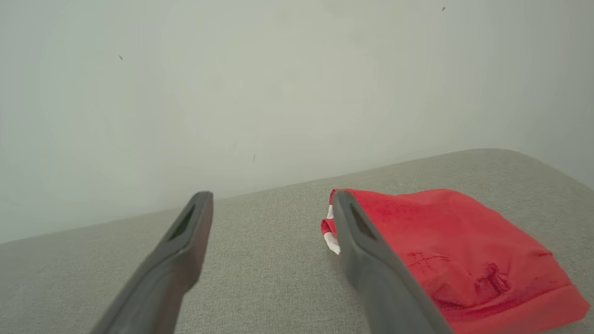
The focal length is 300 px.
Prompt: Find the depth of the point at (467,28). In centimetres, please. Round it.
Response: 52 centimetres.

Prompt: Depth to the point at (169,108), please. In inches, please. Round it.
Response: 22 inches.

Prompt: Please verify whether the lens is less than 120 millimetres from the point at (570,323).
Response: No.

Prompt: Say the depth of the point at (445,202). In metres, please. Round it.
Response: 0.29 metres.

